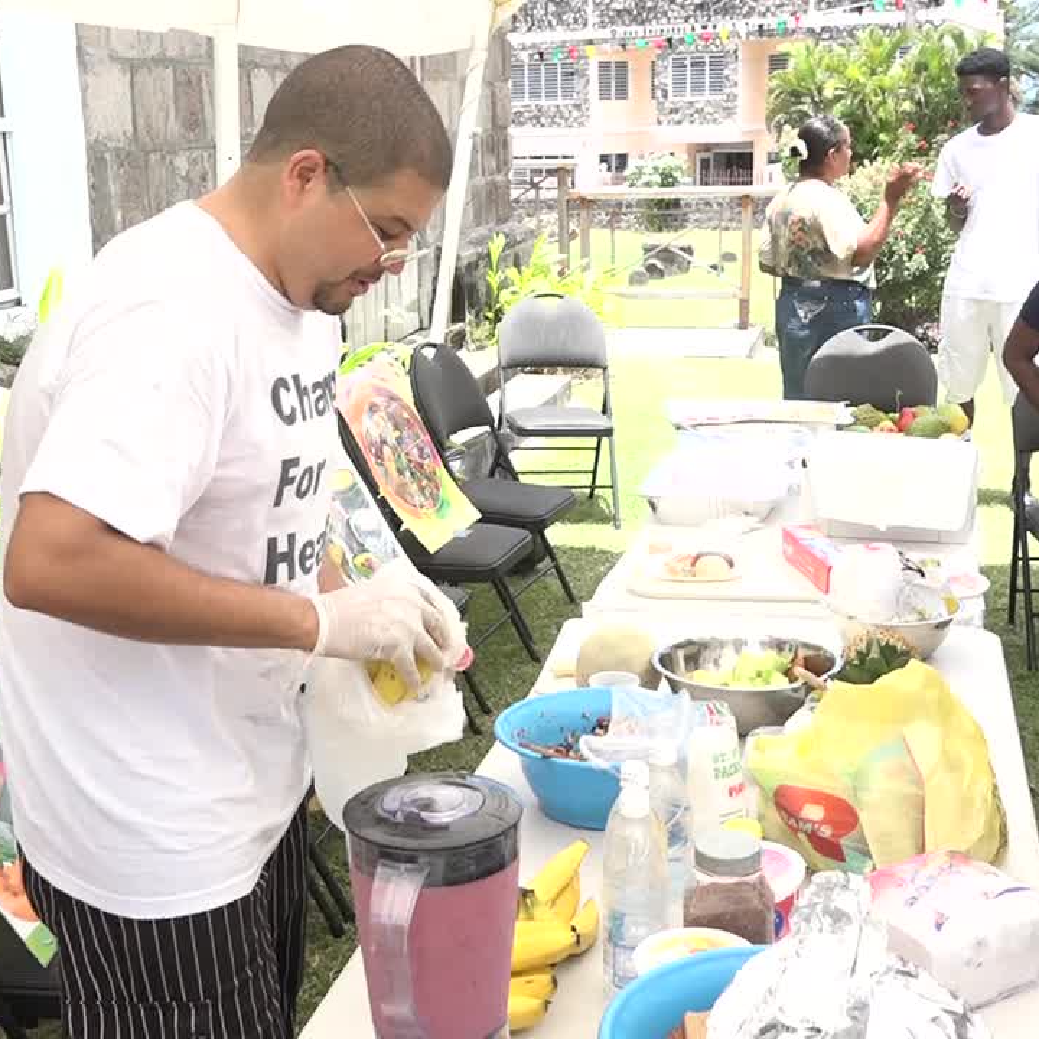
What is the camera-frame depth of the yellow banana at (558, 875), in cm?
164.1
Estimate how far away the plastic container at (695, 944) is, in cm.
141.9
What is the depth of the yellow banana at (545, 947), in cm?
151.3
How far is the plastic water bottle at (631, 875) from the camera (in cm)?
147.9
